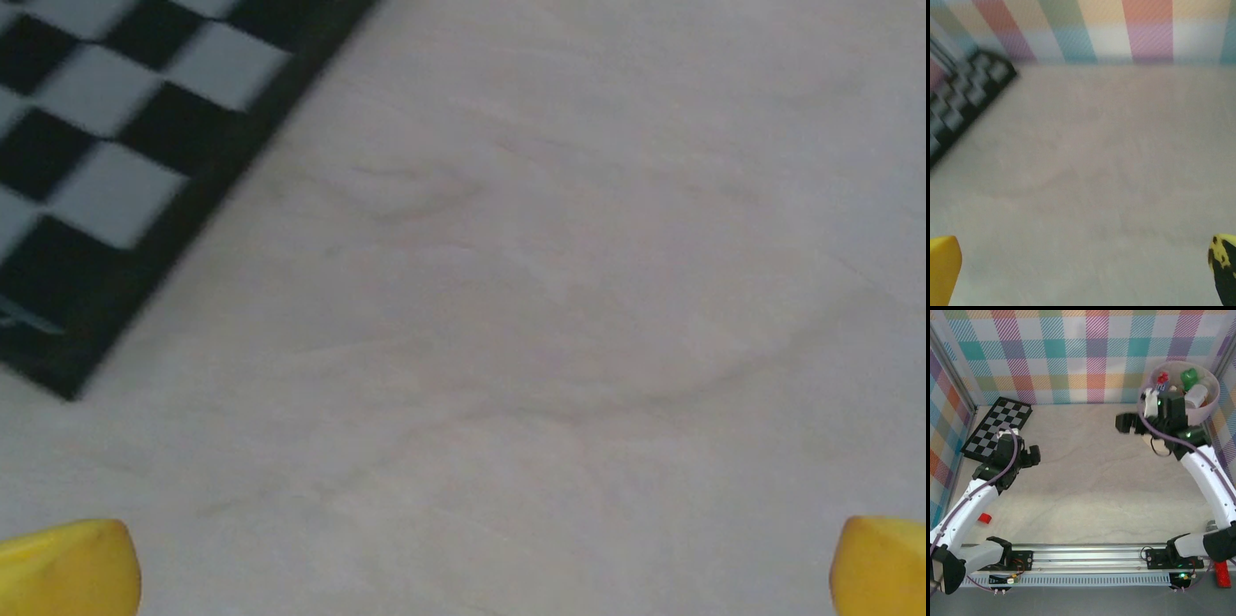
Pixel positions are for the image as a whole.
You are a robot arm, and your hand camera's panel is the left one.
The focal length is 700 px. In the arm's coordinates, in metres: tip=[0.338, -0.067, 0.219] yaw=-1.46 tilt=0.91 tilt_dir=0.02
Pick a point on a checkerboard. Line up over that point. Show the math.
Checkerboard: pixel (118, 99)
Going straight down, the gripper lands at: (424, 607)
Offset right in the picture ≈ -0.143 m
Offset up in the picture ≈ 0.203 m
Picture right, in the arm's axes = (cos(yaw), sin(yaw)) = (cos(-1.46), sin(-1.46)) = (0.111, -0.994)
Picture up, in the arm's axes = (-sin(yaw), cos(yaw)) = (0.994, 0.111)
Move = offset right × picture right + offset up × picture up = -0.143 × (0.111, -0.994) + 0.203 × (0.994, 0.111) = (0.186, 0.165) m
Goal = tip + move = (0.338, -0.067) + (0.186, 0.165) = (0.524, 0.098) m
Length of the move = √(0.186² + 0.165²) = 0.249 m
Lined up to begin with (within 0.02 m)? 0.249 ≥ 0.02, so no
